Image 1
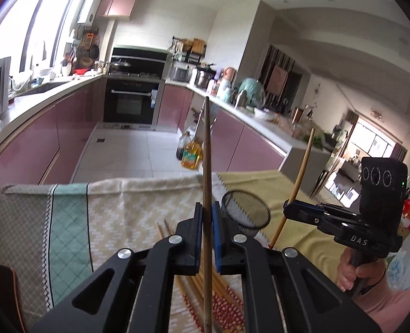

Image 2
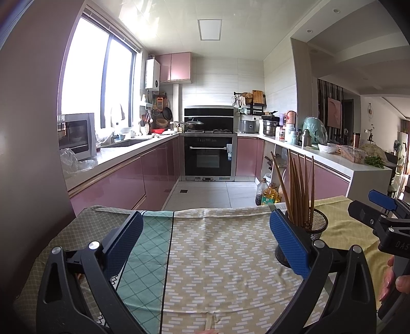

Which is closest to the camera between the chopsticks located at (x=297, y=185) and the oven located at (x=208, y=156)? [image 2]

the chopsticks

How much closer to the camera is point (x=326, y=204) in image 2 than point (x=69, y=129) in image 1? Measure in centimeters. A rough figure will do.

51 cm

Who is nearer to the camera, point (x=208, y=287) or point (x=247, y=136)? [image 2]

point (x=208, y=287)

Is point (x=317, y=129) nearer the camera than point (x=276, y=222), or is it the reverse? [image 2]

point (x=276, y=222)

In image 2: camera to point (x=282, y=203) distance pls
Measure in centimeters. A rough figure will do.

44 cm

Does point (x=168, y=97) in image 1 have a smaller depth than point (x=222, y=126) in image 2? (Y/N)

Y

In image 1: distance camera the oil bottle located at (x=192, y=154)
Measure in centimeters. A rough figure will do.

175 cm

